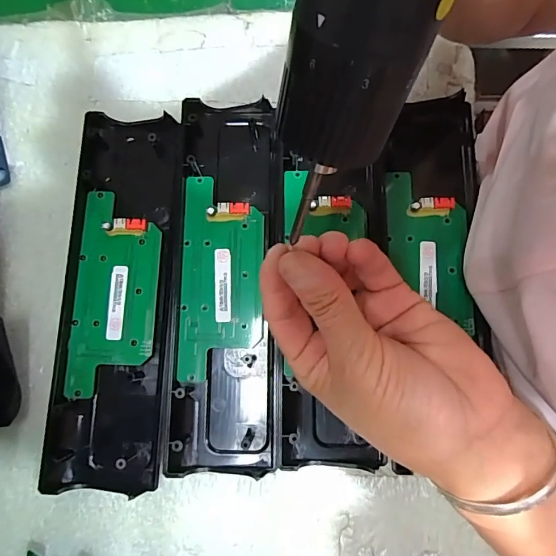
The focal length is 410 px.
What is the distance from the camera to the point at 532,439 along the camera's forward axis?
0.165 metres

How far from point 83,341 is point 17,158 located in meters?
0.149

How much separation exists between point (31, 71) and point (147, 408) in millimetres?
268

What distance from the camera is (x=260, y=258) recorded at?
278 millimetres

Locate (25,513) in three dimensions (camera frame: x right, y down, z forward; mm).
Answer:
(-161, 150, 261)

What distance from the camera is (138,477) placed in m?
0.256

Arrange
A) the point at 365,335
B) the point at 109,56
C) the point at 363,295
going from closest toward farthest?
the point at 365,335, the point at 363,295, the point at 109,56

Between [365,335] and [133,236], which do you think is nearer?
[365,335]

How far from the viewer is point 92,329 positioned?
0.888 ft

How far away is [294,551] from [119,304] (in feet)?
0.631

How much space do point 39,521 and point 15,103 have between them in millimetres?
293

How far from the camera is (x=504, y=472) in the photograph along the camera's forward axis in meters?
0.163

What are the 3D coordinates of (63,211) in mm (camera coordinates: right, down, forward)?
(-152, -47, 291)

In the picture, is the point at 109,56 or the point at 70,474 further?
the point at 109,56

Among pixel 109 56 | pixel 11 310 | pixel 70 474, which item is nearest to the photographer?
pixel 70 474

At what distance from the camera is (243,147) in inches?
11.88

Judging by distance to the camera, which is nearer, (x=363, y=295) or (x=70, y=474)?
(x=363, y=295)

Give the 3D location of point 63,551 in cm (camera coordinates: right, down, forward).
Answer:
(-13.4, 17.1, 25.7)

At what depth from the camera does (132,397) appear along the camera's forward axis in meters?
0.270

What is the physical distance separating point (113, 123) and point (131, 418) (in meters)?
0.206

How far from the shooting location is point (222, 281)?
27.4cm

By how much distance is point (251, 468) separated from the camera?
0.255 meters

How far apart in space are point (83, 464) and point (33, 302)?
114 mm
